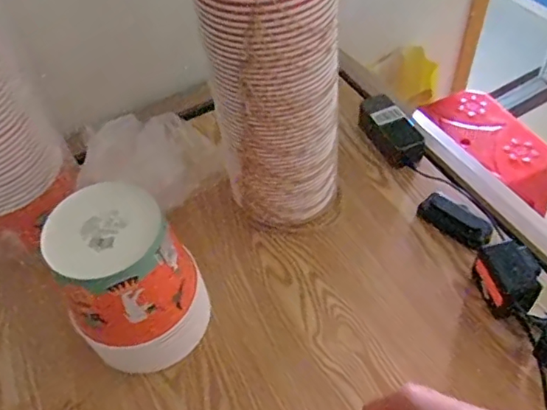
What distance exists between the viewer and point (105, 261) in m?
0.54

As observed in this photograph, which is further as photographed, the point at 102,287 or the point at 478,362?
the point at 478,362

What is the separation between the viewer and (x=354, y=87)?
99.6 cm

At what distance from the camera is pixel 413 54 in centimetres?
133.7

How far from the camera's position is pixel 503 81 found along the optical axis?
2.32 m

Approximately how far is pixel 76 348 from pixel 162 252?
23.8cm

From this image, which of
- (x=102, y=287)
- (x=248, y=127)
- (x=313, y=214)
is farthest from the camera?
(x=313, y=214)

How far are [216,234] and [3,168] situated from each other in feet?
0.98

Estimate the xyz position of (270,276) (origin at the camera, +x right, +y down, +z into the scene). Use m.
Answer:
(-0.005, 0.103, 0.745)

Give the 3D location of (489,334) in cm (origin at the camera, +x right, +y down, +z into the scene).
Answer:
(28.1, 16.8, 67.4)

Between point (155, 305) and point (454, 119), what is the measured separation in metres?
0.87

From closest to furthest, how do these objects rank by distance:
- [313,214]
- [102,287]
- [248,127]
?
[102,287] → [248,127] → [313,214]

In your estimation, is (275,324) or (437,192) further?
(437,192)

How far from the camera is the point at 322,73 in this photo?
61.0 centimetres

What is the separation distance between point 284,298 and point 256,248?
9.1 centimetres

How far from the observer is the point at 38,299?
2.421 feet

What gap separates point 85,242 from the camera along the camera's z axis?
1.814ft

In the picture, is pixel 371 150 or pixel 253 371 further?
pixel 371 150

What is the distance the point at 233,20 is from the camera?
0.54 meters

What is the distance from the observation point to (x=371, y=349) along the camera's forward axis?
0.68 m

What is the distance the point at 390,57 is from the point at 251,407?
976 mm

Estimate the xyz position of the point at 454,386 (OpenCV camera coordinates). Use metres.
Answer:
(0.224, 0.225, 0.643)

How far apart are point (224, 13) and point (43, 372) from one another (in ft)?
1.64
